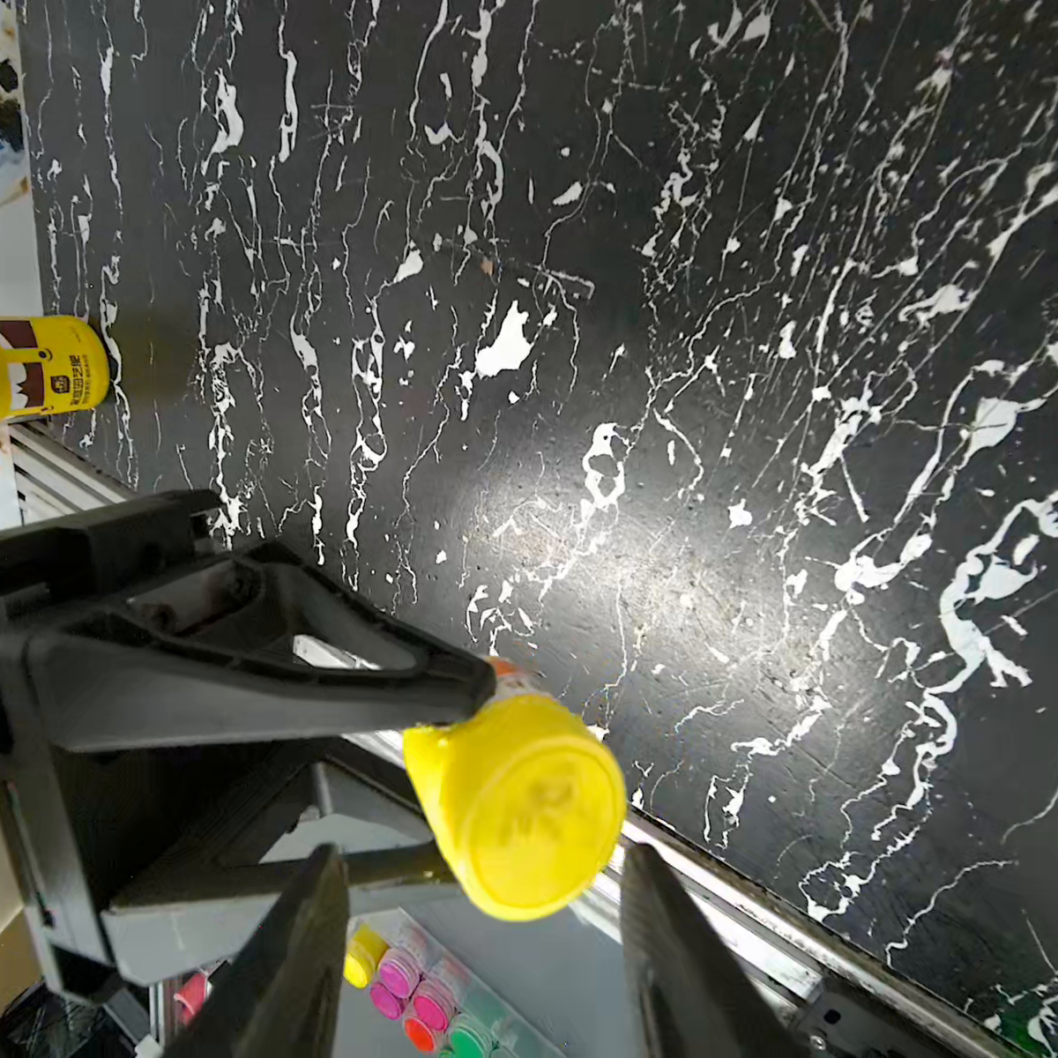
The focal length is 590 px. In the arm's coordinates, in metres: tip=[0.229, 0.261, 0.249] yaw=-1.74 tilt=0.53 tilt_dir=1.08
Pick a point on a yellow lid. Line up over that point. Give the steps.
Yellow lid: at (514, 777)
Going straight down, the gripper lands at: (491, 875)
Error right in the image ≈ 0.001 m
Error up in the image ≈ 0.013 m
Image right, in the arm's axes = (cos(yaw), sin(yaw)) = (cos(-1.74), sin(-1.74)) = (-0.168, -0.986)
Image up, in the arm's axes = (-sin(yaw), cos(yaw)) = (0.986, -0.168)
Move = error right × image right + error up × image up = 0.001 × (-0.168, -0.986) + 0.013 × (0.986, -0.168) = (0.013, -0.003) m
Target = tip + move = (0.229, 0.261) + (0.013, -0.003) = (0.242, 0.258) m
Distance to move = √(0.013² + (-0.003)²) = 0.013 m
Lined up before the move (within 0.02 m)? 0.013 < 0.02, so yes
